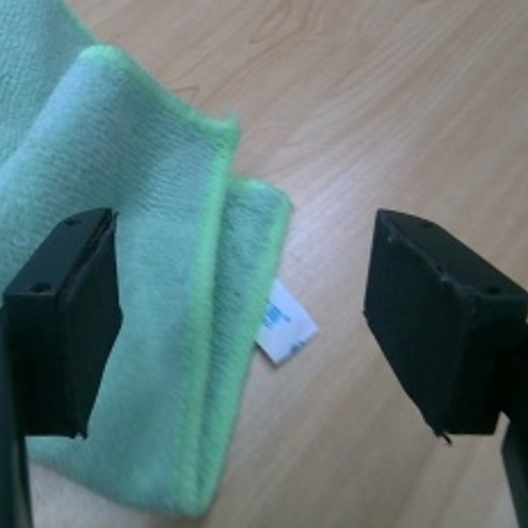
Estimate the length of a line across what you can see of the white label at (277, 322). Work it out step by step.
Actual size ≈ 2.0 cm
Edge pixels: (256, 340), (301, 304)
Apparent size = sqrt((301 - 256)^2 + (340 - 304)^2) = 58 px
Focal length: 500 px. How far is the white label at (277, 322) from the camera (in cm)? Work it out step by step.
Distance from the camera = focal length * actual size / apparent size = 500 * 2.0 / 58 = 17.2 cm
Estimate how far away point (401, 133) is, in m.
0.209
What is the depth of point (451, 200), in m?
0.194
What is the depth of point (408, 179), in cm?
19.9
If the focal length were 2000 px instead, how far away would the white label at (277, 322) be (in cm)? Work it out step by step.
Distance from the camera = focal length * actual size / apparent size = 2000 * 2.0 / 58 = 69.0 cm
